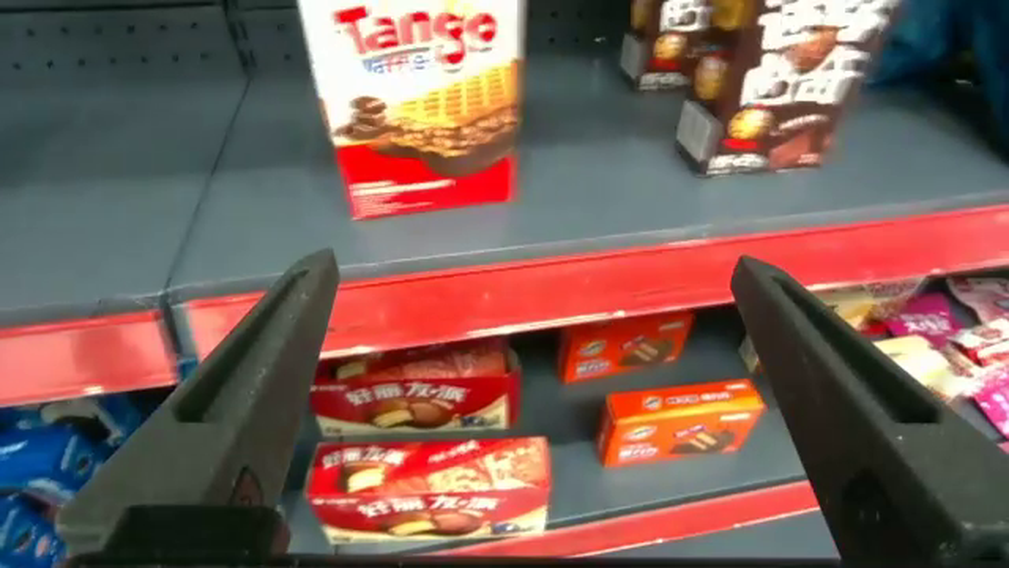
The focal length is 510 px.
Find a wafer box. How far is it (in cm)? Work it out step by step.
Location: (673, 423)
Edge pixels: (601, 431), (761, 413)
Apparent span = √((761 - 601)² + (431 - 413)²) = 161 px
True span ≈ 17.8 cm
Depth = focal length · true span / apparent span = 510 · 17.8 / 161 = 56.4 cm
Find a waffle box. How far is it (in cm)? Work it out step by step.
Location: (412, 489)
Edge pixels: (306, 493), (549, 486)
Apparent span = √((549 - 306)² + (493 - 486)²) = 243 px
True span ≈ 22.9 cm
Depth = focal length · true span / apparent span = 510 · 22.9 / 243 = 48.1 cm
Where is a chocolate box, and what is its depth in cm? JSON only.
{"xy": [782, 65], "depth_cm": 28.8}
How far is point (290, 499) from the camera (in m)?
0.573
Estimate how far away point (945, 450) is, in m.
0.071
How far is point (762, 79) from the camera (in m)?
0.292
